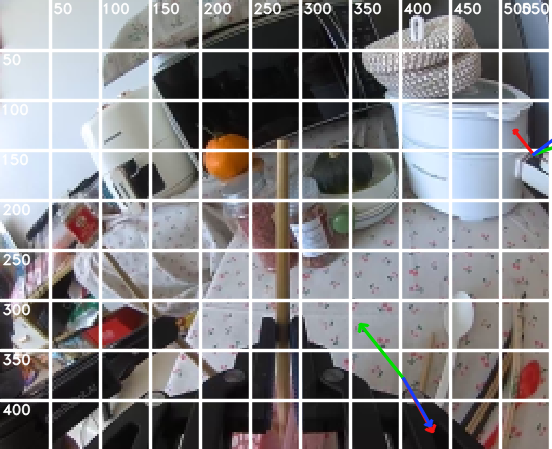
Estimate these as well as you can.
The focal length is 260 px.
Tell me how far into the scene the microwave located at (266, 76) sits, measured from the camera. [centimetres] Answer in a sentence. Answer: The camera is 44.6 centimetres from the microwave located at (266, 76).
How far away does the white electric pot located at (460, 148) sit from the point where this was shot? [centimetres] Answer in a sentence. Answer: The camera is 25.4 centimetres from the white electric pot located at (460, 148).
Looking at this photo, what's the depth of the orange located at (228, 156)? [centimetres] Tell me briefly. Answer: About 39.2 centimetres from the camera.
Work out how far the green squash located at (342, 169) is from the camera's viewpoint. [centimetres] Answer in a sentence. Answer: I'd estimate 36.9 centimetres.
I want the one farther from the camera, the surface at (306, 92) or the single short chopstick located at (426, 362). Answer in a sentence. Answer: The more distant is the surface at (306, 92).
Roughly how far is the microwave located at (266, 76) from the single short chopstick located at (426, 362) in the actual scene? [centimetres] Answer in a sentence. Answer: That's roughly 51.6 centimetres.
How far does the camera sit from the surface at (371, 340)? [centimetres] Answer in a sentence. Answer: I'd say 25.1 centimetres.
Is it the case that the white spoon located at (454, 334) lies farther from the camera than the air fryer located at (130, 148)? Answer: no
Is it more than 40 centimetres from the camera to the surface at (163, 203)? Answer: yes
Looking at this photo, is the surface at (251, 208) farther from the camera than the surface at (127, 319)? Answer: no
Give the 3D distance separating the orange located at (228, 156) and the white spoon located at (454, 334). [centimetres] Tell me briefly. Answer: Somewhere around 38.6 centimetres.
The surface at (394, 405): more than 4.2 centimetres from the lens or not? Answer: yes
